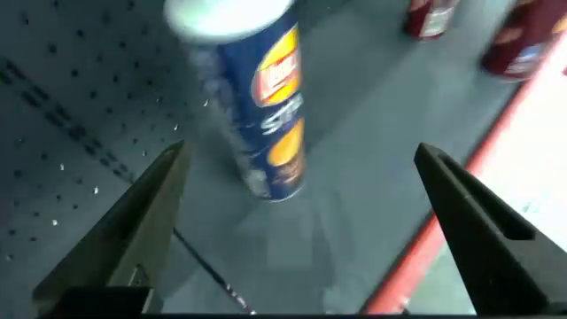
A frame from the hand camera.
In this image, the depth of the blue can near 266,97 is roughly 19.0 centimeters.
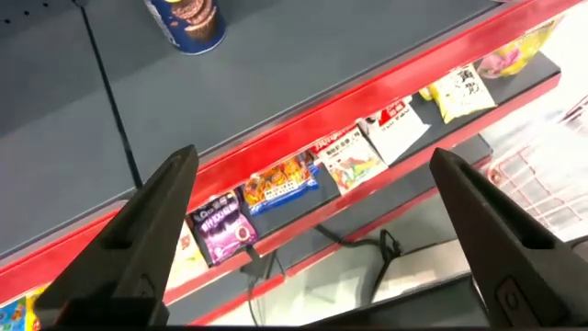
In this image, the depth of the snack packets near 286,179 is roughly 67.3 centimeters.
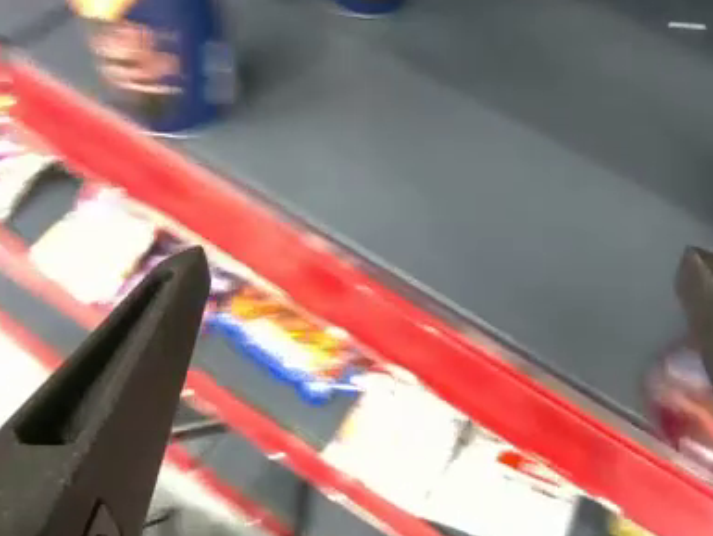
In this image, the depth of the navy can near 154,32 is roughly 28.1 centimeters.
